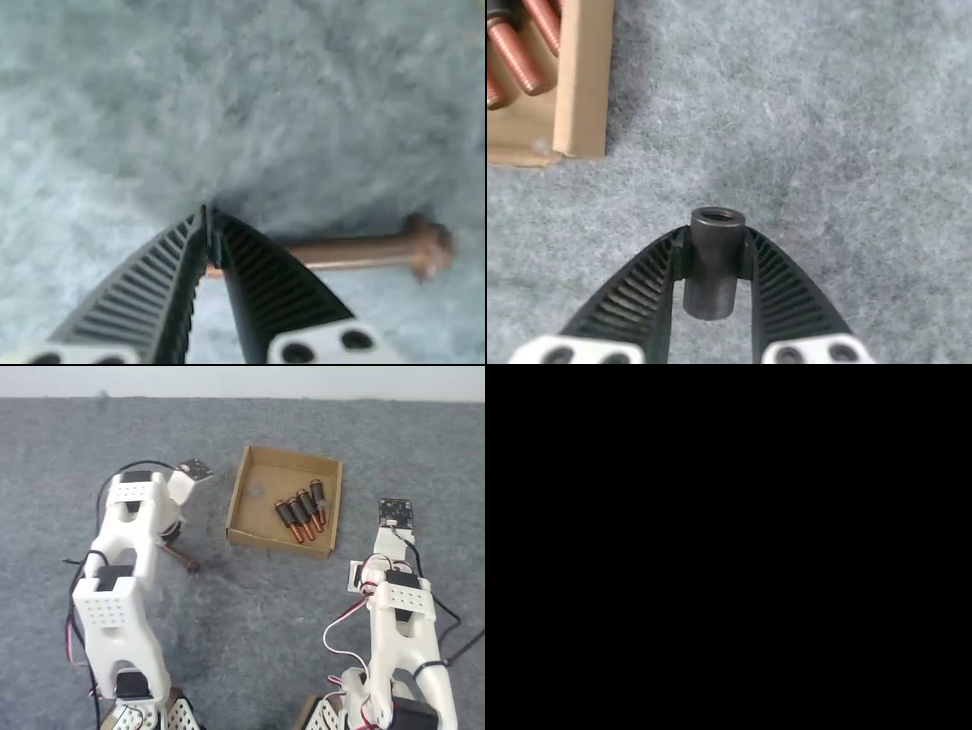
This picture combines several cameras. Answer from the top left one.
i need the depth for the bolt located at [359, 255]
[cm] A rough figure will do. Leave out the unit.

13

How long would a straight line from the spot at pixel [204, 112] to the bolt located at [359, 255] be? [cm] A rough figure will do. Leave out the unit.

7

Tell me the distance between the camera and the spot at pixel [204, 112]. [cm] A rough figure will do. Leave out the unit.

12

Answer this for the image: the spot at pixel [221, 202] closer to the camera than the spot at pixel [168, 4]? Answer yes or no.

no

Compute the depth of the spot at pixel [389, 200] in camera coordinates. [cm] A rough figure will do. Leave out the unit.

13

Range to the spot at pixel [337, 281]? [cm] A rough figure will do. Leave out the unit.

14

